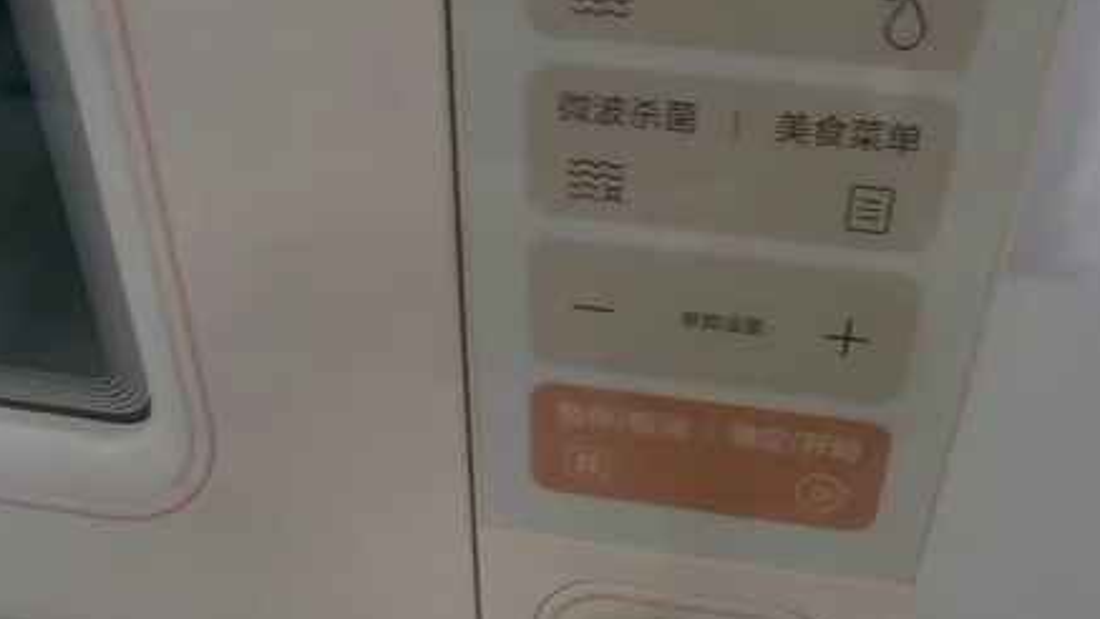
What's the depth of the button located at column 731, row 323 in this frame, in centimeters? -> 15.0
how long is the thing, the button located at column 731, row 323
(Unit: centimeters) -> 5.7
